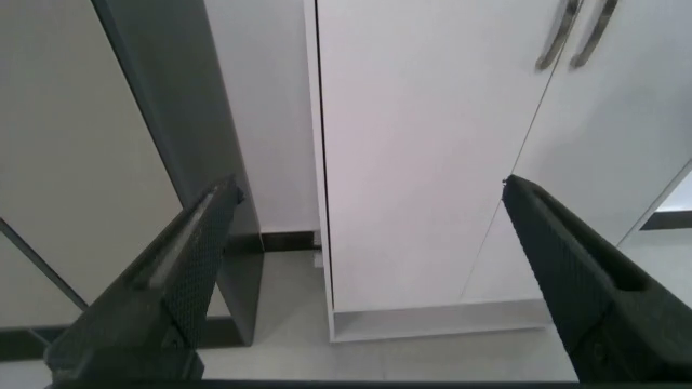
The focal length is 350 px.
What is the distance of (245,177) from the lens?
0.702 meters

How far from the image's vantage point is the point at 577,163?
429 mm

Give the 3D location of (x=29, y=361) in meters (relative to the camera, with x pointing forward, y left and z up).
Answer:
(0.658, 0.595, -0.305)

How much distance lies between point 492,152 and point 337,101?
19.1cm

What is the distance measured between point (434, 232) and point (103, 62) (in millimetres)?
417

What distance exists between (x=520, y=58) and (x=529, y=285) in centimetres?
43.4

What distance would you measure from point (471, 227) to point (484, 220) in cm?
1.9

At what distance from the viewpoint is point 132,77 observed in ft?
1.045

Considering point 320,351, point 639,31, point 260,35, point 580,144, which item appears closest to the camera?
point 639,31

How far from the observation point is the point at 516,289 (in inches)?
24.58

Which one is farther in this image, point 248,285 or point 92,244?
point 248,285

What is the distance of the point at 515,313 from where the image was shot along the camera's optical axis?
0.723m

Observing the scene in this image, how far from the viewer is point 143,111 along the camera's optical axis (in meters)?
0.342

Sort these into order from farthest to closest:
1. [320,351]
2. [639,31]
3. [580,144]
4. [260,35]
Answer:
[320,351] → [260,35] → [580,144] → [639,31]

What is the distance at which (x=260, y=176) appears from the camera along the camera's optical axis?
0.711 metres

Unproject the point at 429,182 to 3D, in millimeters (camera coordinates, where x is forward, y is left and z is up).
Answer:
(425, -99, 20)

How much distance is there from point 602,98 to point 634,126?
69mm

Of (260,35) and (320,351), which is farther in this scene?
(320,351)

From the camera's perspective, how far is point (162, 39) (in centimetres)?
35.8

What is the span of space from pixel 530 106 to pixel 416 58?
139 mm

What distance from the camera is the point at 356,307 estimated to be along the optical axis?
0.608 meters

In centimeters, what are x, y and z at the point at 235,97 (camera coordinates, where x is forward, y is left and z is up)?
(59.4, 18.8, 17.0)

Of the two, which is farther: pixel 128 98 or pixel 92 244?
pixel 92 244
